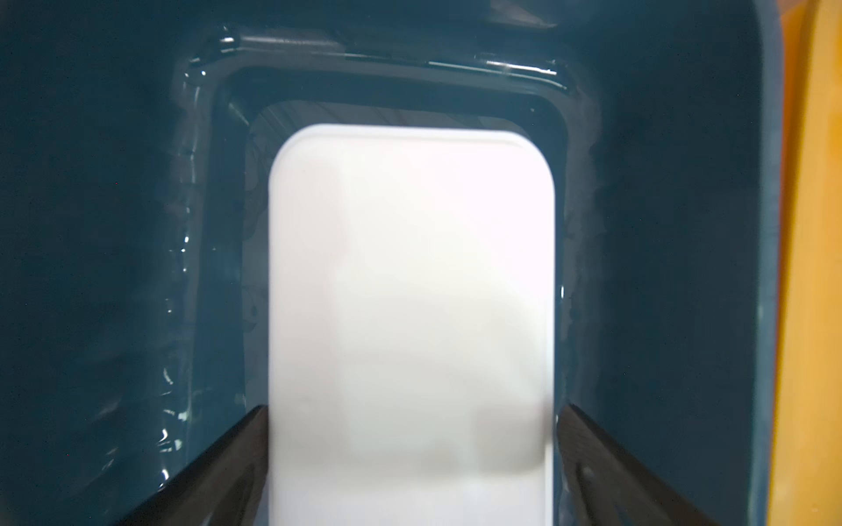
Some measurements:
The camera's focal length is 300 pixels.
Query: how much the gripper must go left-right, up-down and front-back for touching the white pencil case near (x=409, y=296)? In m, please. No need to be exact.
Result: left 0.00 meters / up 0.04 meters / forward 0.01 meters
